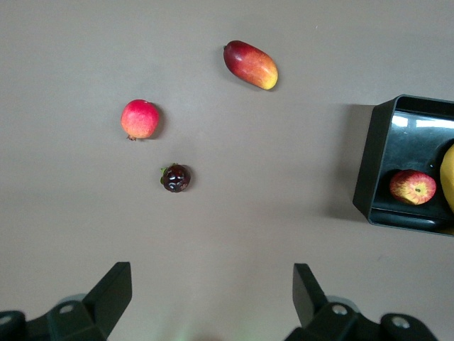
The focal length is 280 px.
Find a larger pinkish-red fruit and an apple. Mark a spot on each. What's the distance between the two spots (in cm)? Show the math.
Larger pinkish-red fruit: at (139, 121), depth ≈ 54.4 cm
Apple: at (413, 187), depth ≈ 53.5 cm
Difference across the image ≈ 55.7 cm
Depth difference = 54.4 - 53.5 = 0.9 cm
Straight-line distance = √(difference across the image² + depth difference²) = √(55.7² + 0.9²) = 55.7 cm
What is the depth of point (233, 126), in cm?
59.8
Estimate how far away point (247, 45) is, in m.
0.531
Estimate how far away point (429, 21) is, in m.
0.547
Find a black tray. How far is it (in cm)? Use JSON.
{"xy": [410, 135], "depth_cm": 58.5}
